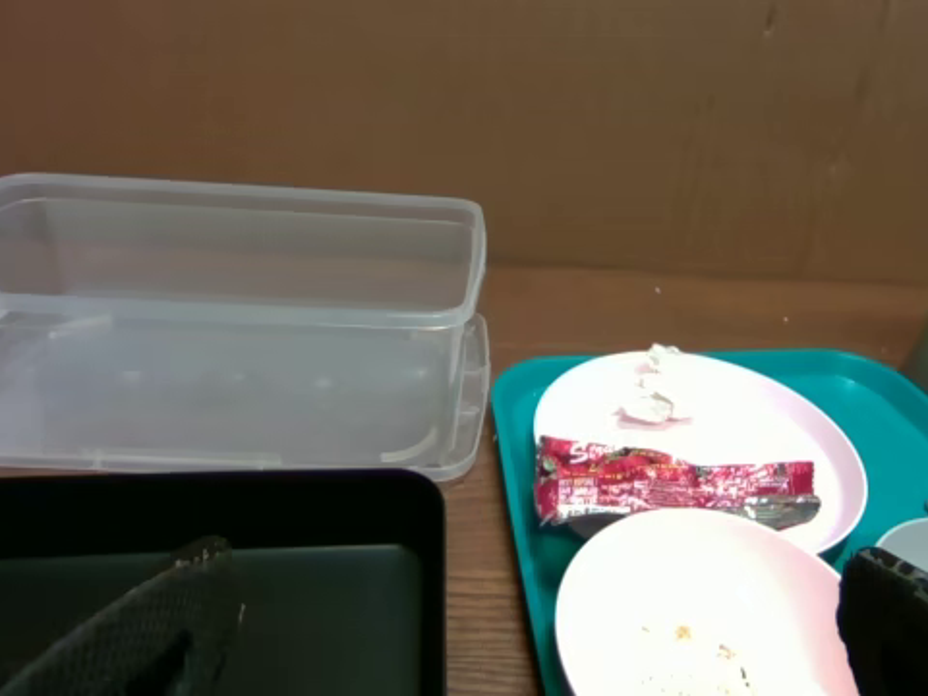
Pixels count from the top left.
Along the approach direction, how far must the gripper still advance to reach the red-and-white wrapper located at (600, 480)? 16.5 cm.
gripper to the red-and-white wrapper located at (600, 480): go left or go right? Right.
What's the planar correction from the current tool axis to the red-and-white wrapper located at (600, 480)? 2.7 cm to the right, then 11.1 cm down.
